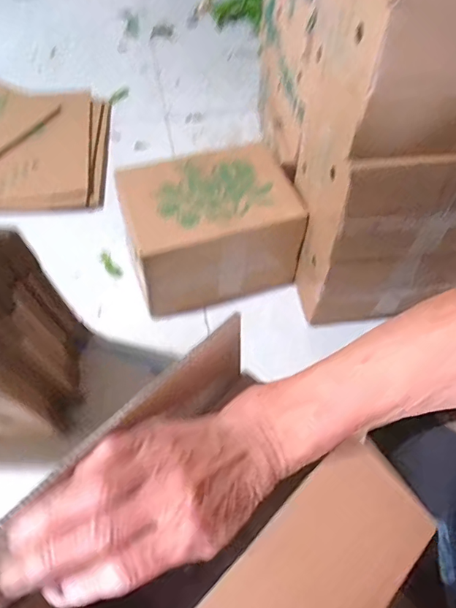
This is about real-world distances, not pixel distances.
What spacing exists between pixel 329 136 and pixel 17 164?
2.542ft

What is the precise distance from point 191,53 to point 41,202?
27.50 inches

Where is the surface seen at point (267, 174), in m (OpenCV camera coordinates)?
(0.071, -0.236, 0.874)

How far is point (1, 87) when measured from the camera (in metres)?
1.30

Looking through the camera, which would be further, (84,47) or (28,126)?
(84,47)

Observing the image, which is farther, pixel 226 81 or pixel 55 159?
pixel 226 81

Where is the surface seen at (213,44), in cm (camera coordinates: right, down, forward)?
(-4.3, -78.7, 145.4)

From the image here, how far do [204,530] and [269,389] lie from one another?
0.326 feet

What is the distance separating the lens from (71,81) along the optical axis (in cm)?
136.0

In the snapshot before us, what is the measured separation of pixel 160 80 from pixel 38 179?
0.51 metres

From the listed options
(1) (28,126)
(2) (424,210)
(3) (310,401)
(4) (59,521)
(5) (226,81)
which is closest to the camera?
(4) (59,521)

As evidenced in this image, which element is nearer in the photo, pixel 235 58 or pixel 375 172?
pixel 375 172

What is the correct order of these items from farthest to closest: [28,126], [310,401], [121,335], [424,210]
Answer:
[28,126] > [121,335] > [424,210] > [310,401]

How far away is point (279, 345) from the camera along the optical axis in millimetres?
930

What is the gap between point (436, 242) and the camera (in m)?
0.75

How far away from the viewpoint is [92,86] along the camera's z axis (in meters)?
1.32

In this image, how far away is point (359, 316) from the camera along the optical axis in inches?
37.02

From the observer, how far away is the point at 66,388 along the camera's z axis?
0.71 meters

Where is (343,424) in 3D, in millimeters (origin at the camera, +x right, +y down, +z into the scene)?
(73, 77, 306)

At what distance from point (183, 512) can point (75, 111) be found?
3.996ft

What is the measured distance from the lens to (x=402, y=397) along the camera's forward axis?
0.30 metres

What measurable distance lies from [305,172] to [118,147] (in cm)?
57.7

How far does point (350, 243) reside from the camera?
0.74m
